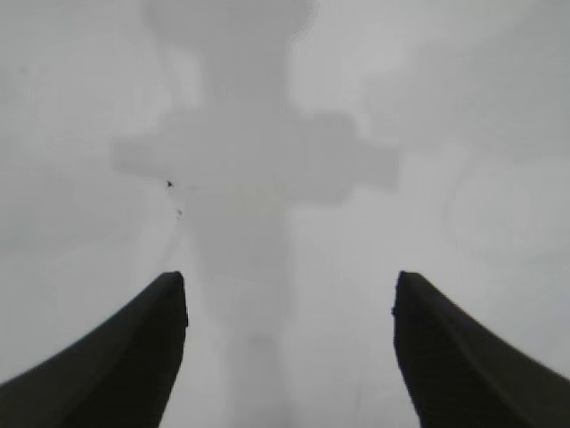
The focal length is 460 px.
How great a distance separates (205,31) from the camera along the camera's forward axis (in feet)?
0.864

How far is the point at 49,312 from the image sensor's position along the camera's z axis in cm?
33.5

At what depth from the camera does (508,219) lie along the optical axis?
290 mm

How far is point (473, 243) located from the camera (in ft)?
0.973

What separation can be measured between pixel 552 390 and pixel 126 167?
0.271 m

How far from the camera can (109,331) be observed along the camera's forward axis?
0.088 m

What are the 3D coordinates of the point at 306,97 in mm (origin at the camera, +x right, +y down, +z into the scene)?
(9, -62, 273)

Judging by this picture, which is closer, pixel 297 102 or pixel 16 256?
pixel 297 102

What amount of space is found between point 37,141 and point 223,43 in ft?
0.442

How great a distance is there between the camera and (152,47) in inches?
10.56

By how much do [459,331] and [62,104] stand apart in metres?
0.271

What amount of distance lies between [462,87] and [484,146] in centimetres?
3.8

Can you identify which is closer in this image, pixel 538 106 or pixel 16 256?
pixel 538 106

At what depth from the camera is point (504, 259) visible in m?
0.298

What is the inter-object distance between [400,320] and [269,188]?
18.3 centimetres

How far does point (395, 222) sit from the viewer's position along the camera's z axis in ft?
0.968

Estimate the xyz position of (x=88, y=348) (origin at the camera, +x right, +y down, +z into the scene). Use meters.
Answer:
(-0.036, 0.026, 0.082)

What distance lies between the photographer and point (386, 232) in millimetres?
298

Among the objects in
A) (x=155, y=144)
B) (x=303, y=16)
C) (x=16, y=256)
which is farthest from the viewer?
(x=16, y=256)

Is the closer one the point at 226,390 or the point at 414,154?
the point at 414,154

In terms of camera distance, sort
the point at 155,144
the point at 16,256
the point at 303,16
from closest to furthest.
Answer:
the point at 303,16
the point at 155,144
the point at 16,256

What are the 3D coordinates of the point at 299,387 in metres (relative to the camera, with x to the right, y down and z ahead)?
(0.007, 0.137, 0.342)

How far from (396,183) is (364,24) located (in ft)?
0.312
